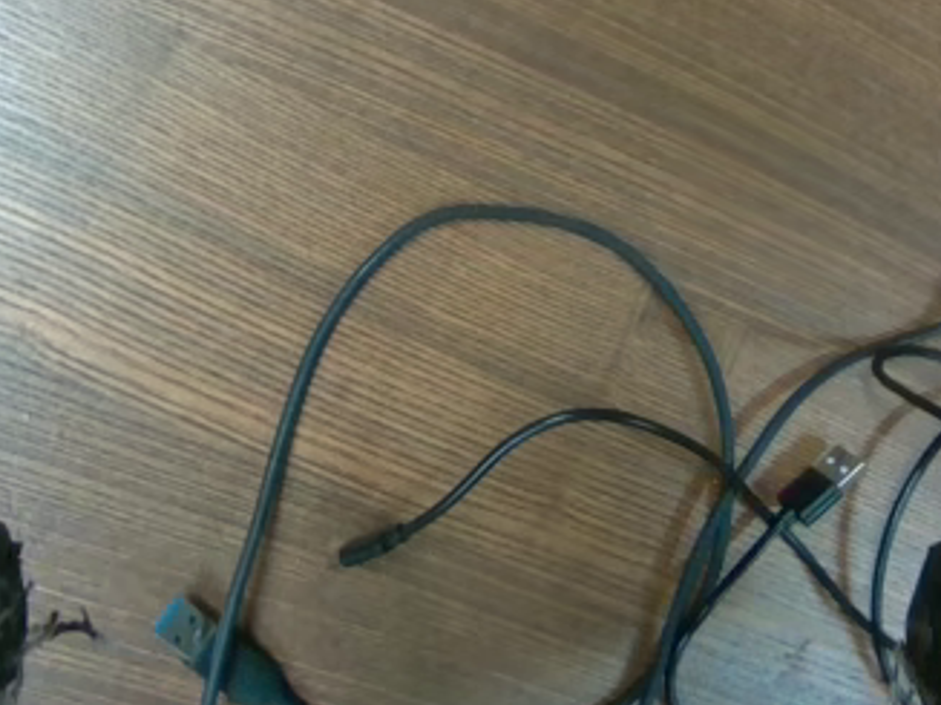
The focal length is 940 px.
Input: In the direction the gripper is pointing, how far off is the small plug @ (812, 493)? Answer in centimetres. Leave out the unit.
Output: 17.6
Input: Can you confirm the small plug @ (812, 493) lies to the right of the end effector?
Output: Yes.
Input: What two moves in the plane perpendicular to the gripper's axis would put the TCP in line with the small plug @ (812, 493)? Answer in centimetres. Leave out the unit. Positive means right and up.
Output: [11.3, -14.0]
